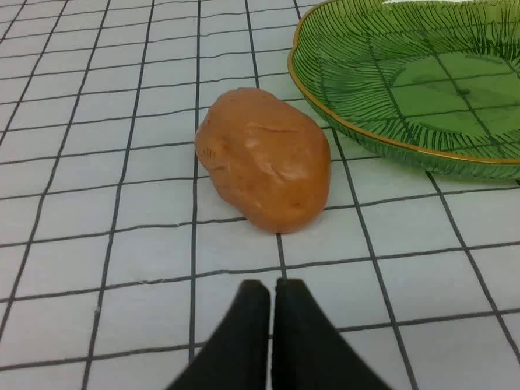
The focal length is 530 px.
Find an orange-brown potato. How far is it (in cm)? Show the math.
Pixel: (264, 160)
Opposite edges: (208, 110), (324, 206)
Apparent span = sqrt((324 - 208)^2 + (206 - 110)^2) = 151 px
True span: about 8.3 cm
Distance from the camera = focal length * true span / apparent span = 530 * 8.3 / 151 = 29.1 cm
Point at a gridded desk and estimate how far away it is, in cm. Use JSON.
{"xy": [31, 146], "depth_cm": 37.1}
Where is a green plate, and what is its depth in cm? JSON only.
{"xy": [462, 76], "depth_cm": 39.7}
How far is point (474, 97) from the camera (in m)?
0.38
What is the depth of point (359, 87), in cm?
39.5
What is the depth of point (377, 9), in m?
0.43
